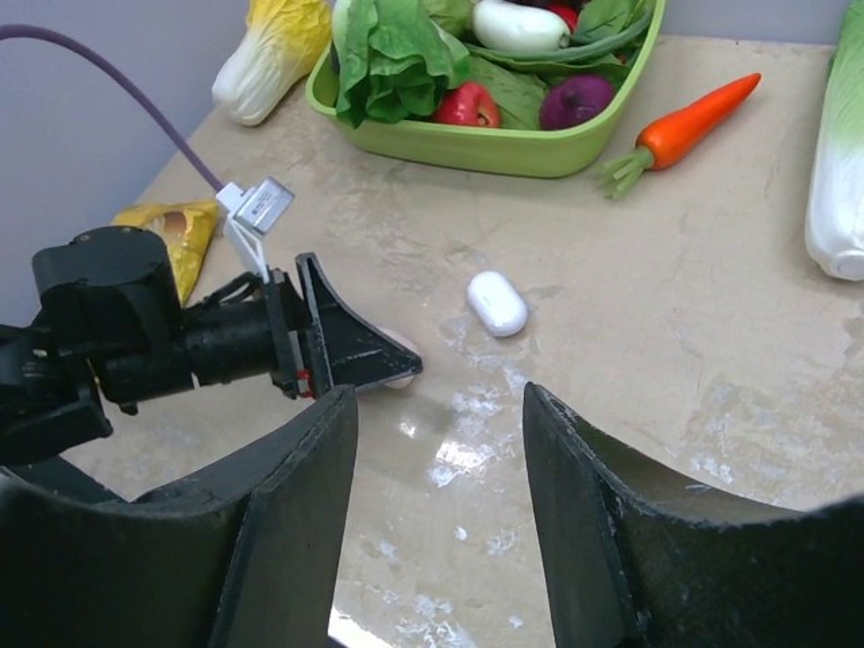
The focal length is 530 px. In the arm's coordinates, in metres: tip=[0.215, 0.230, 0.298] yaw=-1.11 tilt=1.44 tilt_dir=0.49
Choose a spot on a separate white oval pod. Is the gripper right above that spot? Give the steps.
Separate white oval pod: pixel (496, 303)
Where the gripper would land: (542, 558)
Gap right in the image ≈ -0.015 m
Gap up in the image ≈ 0.203 m
Image right, in the arm's axes = (cos(yaw), sin(yaw)) = (cos(-1.11), sin(-1.11)) = (0.445, -0.896)
Image up, in the arm's axes = (-sin(yaw), cos(yaw)) = (0.896, 0.445)
Move = gap right * image right + gap up * image up = -0.015 * (0.445, -0.896) + 0.203 * (0.896, 0.445) = (0.175, 0.104) m
Goal = tip + move = (0.215, 0.230) + (0.175, 0.104) = (0.390, 0.334) m
Length of the move = sqrt(0.175^2 + 0.104^2) = 0.204 m
Lined up (within 0.02 m)? 0.204 >= 0.02, so no
